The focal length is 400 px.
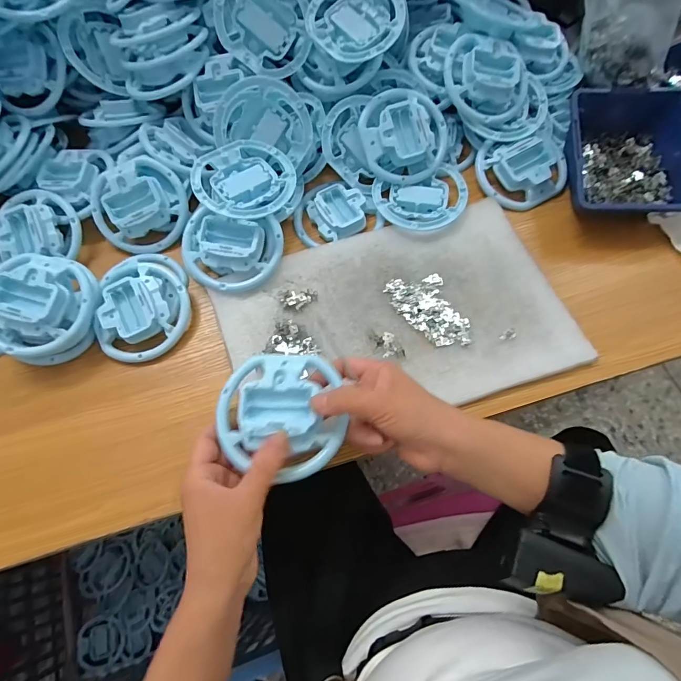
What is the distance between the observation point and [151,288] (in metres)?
0.411

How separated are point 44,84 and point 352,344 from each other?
45.7cm

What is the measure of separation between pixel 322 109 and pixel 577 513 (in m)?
0.462

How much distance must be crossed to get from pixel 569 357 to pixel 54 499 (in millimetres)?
501

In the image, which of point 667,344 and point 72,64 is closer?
point 667,344

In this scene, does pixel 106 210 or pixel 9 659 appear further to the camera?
pixel 9 659

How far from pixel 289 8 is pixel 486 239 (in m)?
0.335

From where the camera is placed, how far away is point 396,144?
17.47 inches

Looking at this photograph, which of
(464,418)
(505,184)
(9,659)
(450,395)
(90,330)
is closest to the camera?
(464,418)

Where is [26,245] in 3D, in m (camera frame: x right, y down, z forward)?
(-0.344, -0.104, 0.442)

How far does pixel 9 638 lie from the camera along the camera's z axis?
0.791 m

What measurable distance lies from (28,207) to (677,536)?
0.627m

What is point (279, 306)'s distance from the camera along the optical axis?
0.421 meters

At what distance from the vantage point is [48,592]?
91.1 cm

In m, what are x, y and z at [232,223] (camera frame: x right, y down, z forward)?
(-0.112, -0.122, 0.418)

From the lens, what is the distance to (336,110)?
1.469ft

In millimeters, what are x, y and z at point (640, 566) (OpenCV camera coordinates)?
(183, 137, 245)

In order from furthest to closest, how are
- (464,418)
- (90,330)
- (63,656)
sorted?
(63,656), (90,330), (464,418)

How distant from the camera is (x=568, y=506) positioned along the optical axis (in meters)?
0.257

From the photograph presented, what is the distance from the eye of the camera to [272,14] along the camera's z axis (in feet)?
1.449

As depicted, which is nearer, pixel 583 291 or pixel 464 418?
pixel 464 418

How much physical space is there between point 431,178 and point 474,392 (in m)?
0.256

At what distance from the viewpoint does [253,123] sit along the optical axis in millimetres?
435
